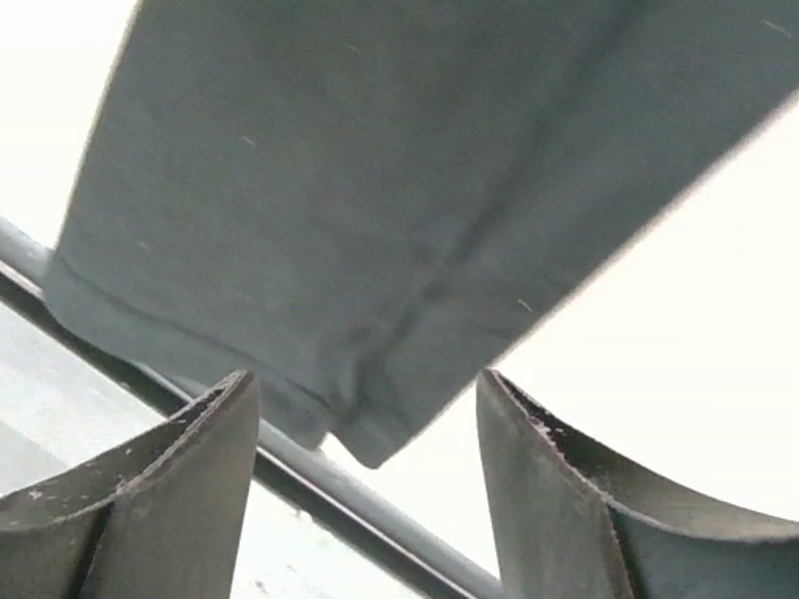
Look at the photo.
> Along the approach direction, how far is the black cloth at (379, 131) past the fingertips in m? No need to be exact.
0.10
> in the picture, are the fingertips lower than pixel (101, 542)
no
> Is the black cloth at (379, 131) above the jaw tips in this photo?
yes
